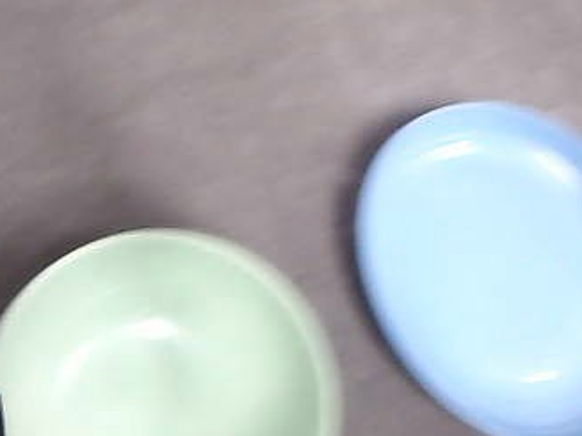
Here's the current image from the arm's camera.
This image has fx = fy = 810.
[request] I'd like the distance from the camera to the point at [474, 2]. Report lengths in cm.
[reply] About 54.3 cm
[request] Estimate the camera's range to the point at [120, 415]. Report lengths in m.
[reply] About 0.362 m
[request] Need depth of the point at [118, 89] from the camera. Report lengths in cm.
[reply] About 42.3 cm
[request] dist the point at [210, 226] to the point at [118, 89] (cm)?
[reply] About 8.7 cm
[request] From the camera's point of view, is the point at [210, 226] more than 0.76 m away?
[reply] No
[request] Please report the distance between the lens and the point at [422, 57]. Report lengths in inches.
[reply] About 19.9 in
